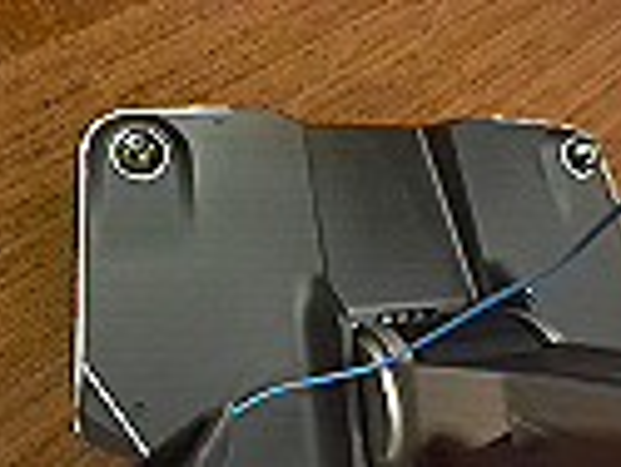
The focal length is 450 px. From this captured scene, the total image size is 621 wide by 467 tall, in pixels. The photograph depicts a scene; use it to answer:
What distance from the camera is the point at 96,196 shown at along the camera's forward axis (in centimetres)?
41.4

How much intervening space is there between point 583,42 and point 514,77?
24.3cm

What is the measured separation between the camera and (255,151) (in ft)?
1.54

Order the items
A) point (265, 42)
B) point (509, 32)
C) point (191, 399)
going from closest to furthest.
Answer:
point (191, 399) < point (265, 42) < point (509, 32)

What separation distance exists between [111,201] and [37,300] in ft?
1.06

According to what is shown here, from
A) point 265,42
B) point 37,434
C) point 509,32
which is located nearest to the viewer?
point 37,434

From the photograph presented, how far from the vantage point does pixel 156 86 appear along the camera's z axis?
29.13 inches

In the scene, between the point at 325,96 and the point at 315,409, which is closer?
the point at 315,409

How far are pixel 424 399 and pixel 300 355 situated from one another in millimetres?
118

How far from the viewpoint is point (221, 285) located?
1.370 feet

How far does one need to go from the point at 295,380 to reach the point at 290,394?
0.01 m

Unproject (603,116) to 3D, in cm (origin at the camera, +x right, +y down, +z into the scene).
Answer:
(67.2, -26.9, 106.2)

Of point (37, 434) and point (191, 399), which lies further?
point (37, 434)

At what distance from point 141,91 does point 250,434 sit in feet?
1.90

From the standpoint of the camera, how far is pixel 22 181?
0.65 m

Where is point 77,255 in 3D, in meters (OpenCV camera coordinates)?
(-0.227, 0.022, 0.428)

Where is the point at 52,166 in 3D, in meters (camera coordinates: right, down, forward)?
(-0.392, -0.102, 0.667)

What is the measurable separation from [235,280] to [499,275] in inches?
12.07

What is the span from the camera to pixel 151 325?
0.39m

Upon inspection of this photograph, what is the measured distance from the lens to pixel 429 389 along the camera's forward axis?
13.14 inches

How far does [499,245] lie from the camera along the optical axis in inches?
21.11

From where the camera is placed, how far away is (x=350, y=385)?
1.335ft

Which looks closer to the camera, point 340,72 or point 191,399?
point 191,399
